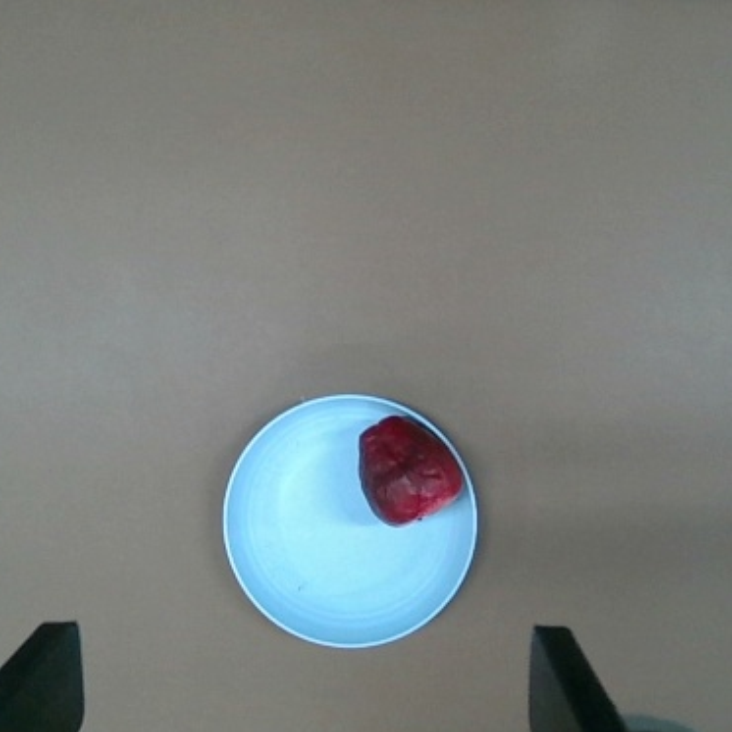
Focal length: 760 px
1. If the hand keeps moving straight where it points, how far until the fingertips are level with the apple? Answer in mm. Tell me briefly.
Around 378 mm to go.
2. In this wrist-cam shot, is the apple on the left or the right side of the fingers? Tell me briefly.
That's right.
